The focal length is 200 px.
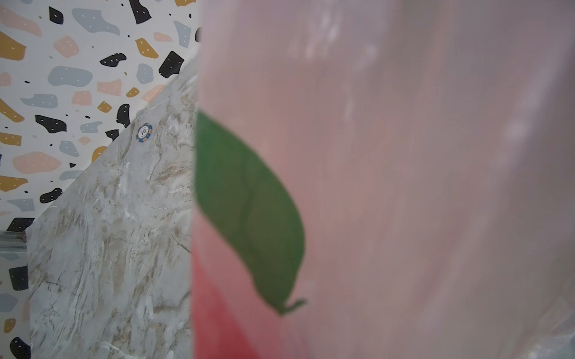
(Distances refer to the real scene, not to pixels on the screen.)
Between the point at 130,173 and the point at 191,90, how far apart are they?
0.19m

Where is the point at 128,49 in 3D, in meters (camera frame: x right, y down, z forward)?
(-0.302, -0.253, 0.390)

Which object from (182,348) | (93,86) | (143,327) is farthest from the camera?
(93,86)

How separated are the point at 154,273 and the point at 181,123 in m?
0.25

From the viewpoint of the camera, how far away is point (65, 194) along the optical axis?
445 millimetres

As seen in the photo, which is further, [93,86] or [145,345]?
[93,86]

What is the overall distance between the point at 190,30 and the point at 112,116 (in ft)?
0.80

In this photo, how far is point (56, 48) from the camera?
13.23 inches

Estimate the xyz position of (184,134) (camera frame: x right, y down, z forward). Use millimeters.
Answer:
(-183, -94, 371)

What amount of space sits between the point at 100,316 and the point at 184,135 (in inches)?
11.92

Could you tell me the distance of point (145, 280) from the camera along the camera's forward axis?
307 mm

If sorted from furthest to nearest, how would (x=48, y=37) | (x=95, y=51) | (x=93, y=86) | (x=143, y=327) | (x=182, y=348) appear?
(x=93, y=86) > (x=95, y=51) > (x=48, y=37) > (x=143, y=327) > (x=182, y=348)

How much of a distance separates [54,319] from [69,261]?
0.09 m

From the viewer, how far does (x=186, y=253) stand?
0.969ft

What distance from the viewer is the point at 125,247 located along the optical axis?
1.115 ft

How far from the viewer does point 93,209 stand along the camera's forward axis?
398 mm

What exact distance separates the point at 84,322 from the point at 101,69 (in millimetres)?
421

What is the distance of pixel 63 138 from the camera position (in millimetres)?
415

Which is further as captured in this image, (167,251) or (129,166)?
(129,166)

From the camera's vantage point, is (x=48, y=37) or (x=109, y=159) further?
(x=109, y=159)

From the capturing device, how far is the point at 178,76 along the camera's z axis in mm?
436

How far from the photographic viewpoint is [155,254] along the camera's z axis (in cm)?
31.4

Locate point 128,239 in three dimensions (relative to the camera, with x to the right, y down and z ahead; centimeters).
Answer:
(-26.6, 8.1, 34.3)
